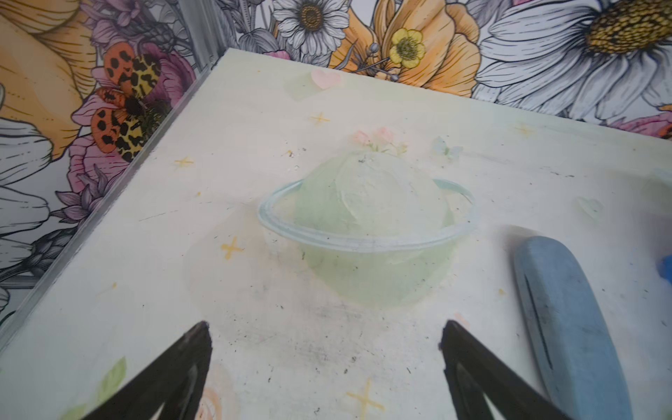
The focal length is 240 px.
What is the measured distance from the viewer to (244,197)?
0.29 metres

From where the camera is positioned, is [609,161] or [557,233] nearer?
[557,233]

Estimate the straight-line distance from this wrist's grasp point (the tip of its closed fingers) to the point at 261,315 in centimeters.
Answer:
15.6

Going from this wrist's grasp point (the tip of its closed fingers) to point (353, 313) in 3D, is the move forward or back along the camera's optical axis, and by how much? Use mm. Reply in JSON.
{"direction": "forward", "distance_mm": 139}

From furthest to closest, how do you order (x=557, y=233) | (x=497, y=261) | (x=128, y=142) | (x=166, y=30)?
(x=166, y=30)
(x=128, y=142)
(x=557, y=233)
(x=497, y=261)

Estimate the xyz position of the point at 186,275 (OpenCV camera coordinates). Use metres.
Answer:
(-0.145, 0.069, 0.239)

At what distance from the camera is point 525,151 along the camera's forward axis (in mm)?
356

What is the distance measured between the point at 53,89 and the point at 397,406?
0.44 meters

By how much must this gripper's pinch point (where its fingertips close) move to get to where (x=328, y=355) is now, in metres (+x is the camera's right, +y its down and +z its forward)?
(0.001, 0.079, 0.120)

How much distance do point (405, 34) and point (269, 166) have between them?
0.30 metres

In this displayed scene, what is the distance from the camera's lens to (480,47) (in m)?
0.37

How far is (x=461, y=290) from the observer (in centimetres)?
25.0

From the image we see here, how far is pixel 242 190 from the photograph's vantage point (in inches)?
11.46

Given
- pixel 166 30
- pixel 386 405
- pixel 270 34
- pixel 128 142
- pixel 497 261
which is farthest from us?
pixel 270 34

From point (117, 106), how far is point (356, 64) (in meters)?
0.38

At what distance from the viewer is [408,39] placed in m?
0.38

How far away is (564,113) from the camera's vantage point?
0.42 metres

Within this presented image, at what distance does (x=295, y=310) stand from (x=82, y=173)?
0.31m

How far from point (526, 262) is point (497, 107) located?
27.6 centimetres

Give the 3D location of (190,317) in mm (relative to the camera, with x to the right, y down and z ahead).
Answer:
(-129, 101, 221)

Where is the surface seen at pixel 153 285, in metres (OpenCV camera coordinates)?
(-0.173, 0.076, 0.233)

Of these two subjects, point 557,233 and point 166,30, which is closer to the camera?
point 557,233

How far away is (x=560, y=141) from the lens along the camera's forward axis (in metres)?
0.37

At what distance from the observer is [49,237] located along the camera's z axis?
27.2cm

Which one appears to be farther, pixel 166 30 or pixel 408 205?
pixel 166 30

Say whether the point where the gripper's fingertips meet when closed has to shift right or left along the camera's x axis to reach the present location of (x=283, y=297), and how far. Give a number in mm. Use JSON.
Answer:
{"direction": "left", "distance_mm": 45}

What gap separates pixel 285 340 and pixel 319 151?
0.22 meters
